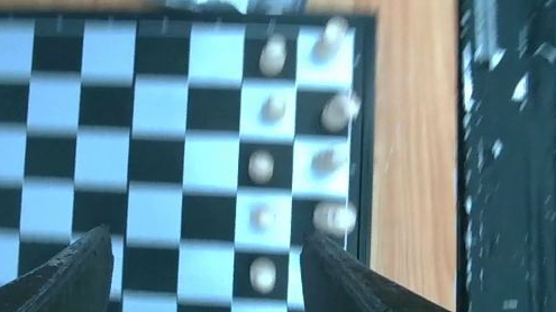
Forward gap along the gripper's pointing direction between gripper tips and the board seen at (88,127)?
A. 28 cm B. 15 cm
B
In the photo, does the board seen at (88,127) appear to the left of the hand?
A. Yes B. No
A
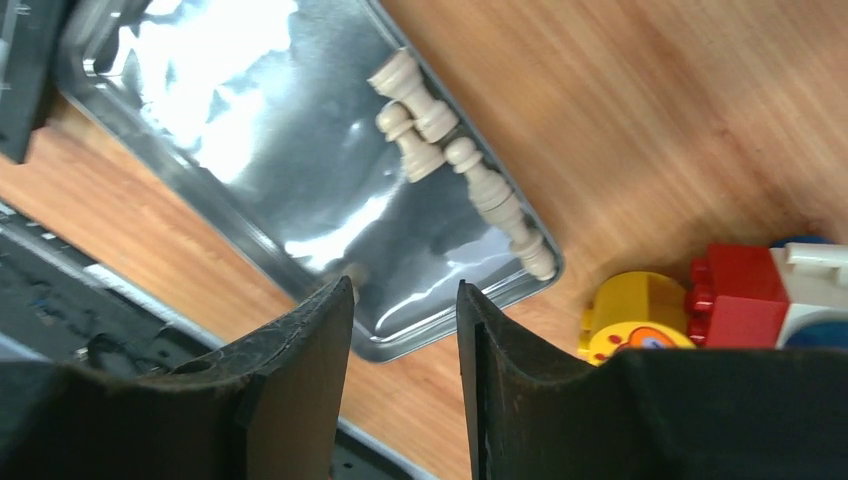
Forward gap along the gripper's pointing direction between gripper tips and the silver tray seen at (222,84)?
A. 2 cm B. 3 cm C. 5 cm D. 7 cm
D
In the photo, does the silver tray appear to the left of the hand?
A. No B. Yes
B
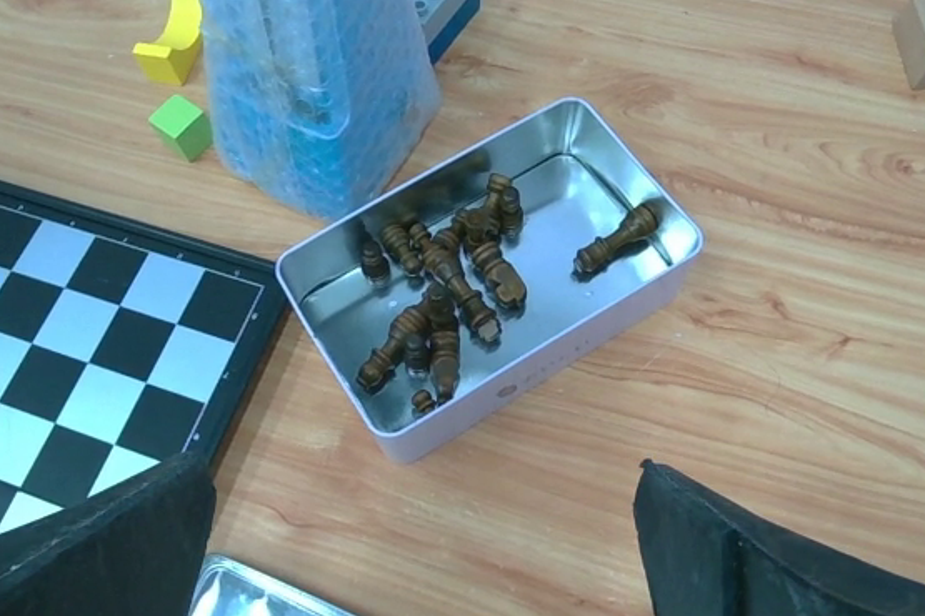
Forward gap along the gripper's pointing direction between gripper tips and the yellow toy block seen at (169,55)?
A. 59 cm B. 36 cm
B
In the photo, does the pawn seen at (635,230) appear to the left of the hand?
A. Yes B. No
B
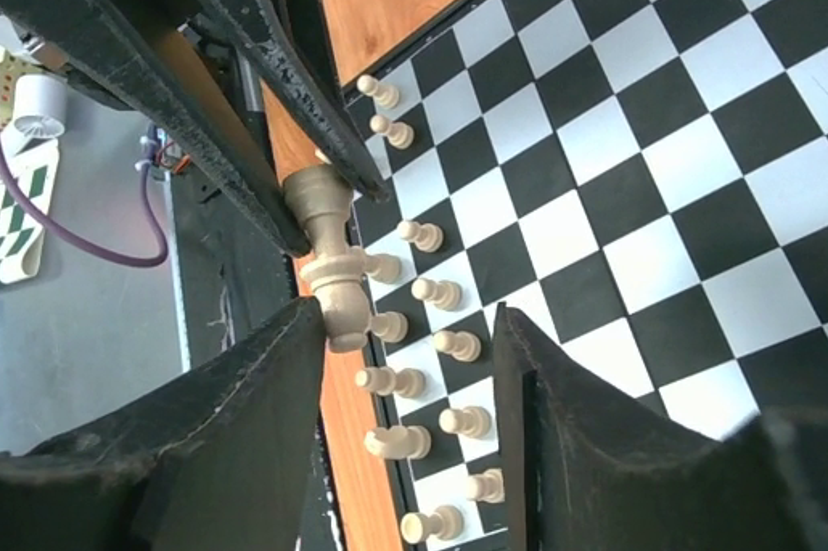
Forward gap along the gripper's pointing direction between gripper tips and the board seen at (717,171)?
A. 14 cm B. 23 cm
A
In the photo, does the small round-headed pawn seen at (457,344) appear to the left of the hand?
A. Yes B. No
B
